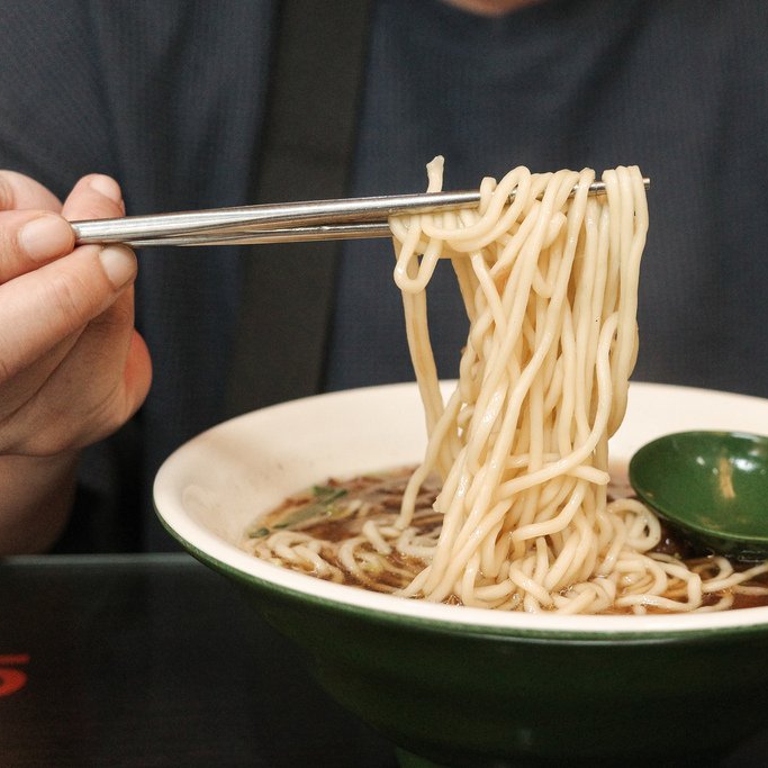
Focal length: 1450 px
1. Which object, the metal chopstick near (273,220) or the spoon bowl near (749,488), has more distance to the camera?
spoon bowl
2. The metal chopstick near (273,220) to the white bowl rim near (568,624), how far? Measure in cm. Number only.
12.7
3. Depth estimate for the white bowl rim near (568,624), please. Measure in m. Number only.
0.309
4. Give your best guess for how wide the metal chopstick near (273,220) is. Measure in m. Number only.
0.008
